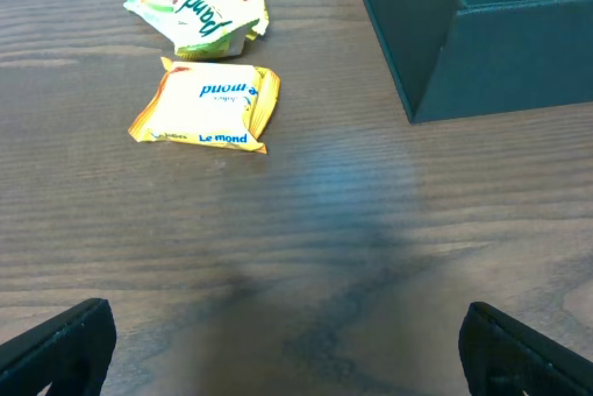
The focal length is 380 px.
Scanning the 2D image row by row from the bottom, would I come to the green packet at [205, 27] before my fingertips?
no
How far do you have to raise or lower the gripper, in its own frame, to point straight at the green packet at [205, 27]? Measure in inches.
2.3 inches up
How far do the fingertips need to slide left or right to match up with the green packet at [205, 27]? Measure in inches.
1.9 inches left
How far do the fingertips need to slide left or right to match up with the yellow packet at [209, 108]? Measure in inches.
1.7 inches left
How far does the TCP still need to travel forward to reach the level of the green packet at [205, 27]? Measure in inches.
7.3 inches
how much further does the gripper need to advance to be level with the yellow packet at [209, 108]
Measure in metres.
0.143 metres
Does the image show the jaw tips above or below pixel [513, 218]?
below
